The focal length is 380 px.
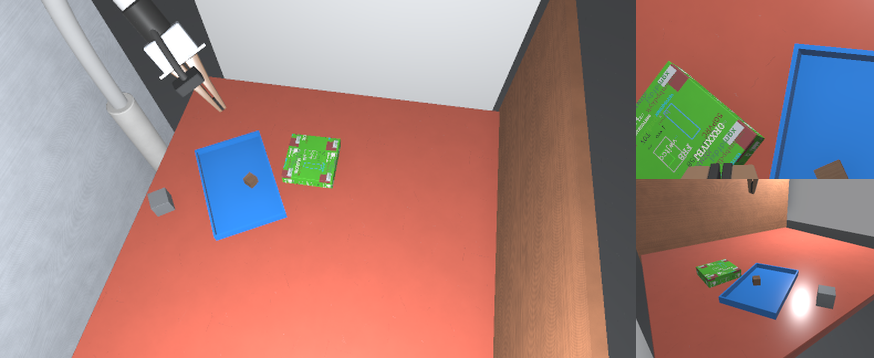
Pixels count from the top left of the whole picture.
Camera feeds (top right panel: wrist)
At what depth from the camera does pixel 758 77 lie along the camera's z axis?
44.8cm

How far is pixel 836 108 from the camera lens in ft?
1.354

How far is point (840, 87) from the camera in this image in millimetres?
417

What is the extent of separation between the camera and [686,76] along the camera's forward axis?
1.422 feet

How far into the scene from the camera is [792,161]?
41.2 centimetres

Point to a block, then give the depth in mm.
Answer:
[832, 177], 371 mm

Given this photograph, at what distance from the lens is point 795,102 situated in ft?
1.399

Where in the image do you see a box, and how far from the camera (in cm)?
(675, 137), 42.0 cm

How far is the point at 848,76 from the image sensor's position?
0.417 meters

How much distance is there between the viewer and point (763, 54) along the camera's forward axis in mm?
453
